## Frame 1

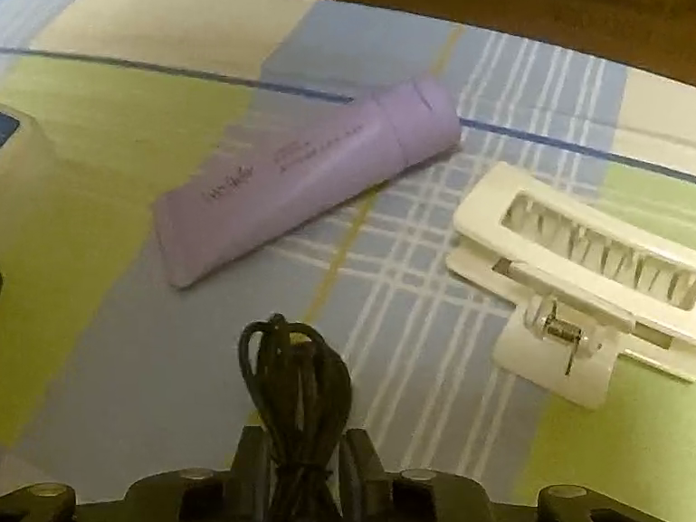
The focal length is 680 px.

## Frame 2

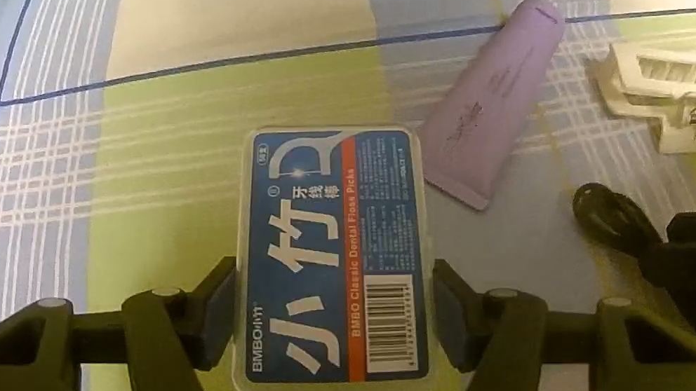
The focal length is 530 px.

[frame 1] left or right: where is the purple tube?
Left

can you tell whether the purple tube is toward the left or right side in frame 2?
Right

